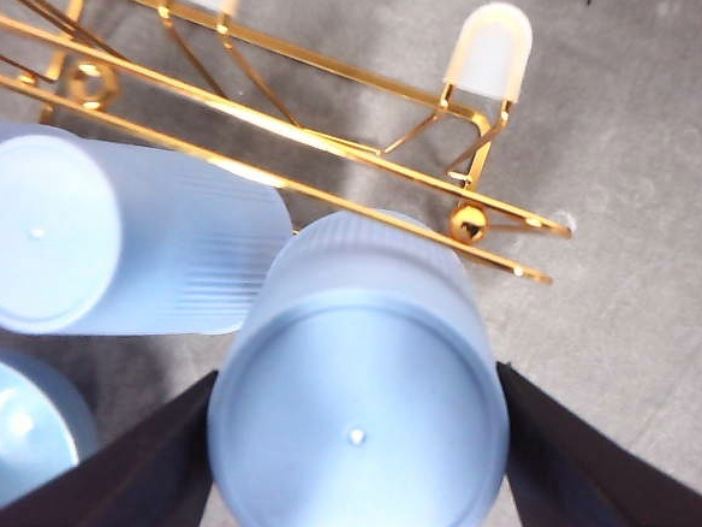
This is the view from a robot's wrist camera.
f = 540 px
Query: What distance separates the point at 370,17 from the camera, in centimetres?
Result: 27.4cm
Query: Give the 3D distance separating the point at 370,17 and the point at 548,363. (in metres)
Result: 0.203m
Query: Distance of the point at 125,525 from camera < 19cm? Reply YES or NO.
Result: YES
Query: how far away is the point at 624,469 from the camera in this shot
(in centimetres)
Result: 7.9cm
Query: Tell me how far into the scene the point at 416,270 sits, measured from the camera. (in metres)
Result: 0.110m
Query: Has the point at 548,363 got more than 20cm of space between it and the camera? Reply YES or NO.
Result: YES
